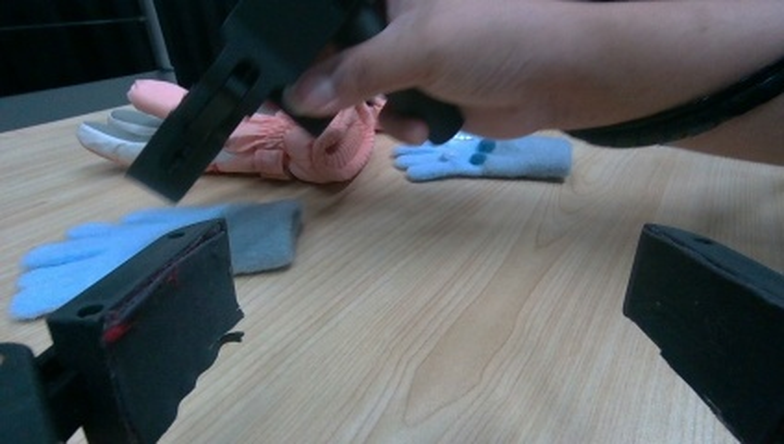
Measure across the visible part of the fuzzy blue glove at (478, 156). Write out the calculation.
Physical span ≈ 13.1 cm
Opposite edges: (394, 157), (570, 155)
Span in the image = √((570 - 394)² + (157 - 155)²) = 176 px
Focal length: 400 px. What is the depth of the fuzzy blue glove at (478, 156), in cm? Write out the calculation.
Depth = focal length · physical span / span in the image = 400 · 13.1 / 176 = 29.8 cm
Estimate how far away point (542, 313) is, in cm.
18.1
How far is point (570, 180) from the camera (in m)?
0.295
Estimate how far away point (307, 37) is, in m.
0.143
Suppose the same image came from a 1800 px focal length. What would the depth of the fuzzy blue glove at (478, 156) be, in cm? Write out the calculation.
Depth = focal length · physical span / span in the image = 1800 · 13.1 / 176 = 134.0 cm
